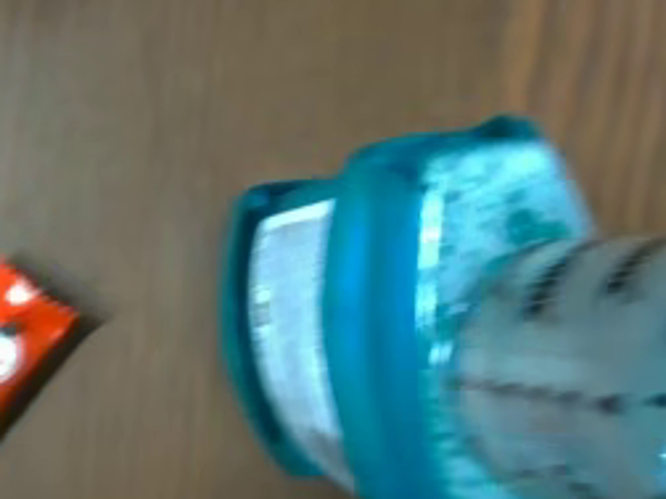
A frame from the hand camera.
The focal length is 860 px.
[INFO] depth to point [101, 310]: 230 millimeters
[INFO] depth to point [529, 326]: 107 millimeters
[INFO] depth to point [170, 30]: 239 millimeters
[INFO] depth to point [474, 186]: 126 millimeters
